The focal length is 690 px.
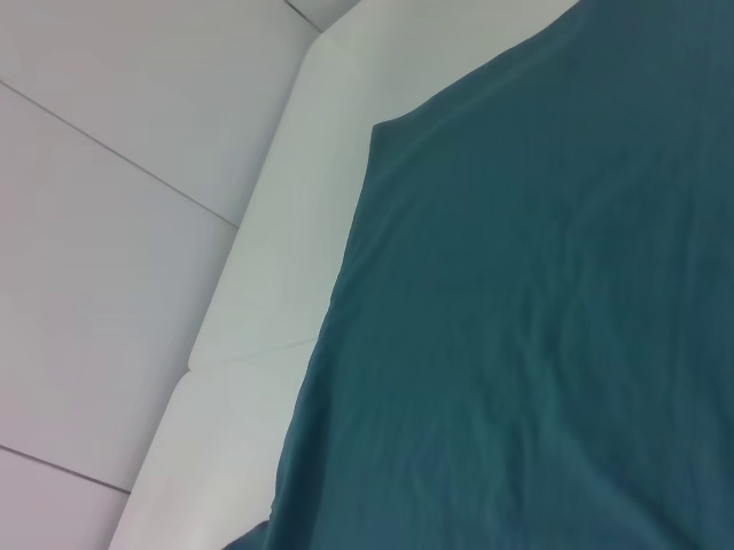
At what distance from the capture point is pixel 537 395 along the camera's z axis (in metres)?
0.42

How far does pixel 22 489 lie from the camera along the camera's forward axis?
2.561ft

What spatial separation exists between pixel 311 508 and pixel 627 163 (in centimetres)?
33.7

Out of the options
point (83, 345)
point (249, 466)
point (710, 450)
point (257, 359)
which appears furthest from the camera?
point (83, 345)

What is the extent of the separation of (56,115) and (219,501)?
20.50 inches

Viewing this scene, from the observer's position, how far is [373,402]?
0.54 metres

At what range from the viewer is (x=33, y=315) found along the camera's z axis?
812 mm

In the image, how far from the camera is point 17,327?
2.623 feet

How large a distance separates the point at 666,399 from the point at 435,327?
0.662 ft

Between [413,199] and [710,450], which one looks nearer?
[710,450]

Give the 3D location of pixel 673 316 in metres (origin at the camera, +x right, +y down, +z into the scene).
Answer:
(0.160, 0.021, 0.375)

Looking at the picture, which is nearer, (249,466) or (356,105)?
(249,466)

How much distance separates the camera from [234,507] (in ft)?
2.07

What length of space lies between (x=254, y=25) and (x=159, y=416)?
589 millimetres

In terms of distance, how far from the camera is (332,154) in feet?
2.79

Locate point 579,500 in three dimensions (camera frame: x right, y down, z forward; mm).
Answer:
(107, 116, 366)

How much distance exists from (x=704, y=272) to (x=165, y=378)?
2.285ft

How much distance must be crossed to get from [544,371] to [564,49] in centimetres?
29.3

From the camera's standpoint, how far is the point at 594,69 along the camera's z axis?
1.749ft

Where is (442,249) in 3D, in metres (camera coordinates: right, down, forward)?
(0.056, -0.024, 0.571)

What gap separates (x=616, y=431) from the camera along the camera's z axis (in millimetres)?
368

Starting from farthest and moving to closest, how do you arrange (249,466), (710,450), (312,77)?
1. (312,77)
2. (249,466)
3. (710,450)

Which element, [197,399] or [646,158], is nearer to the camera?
[646,158]
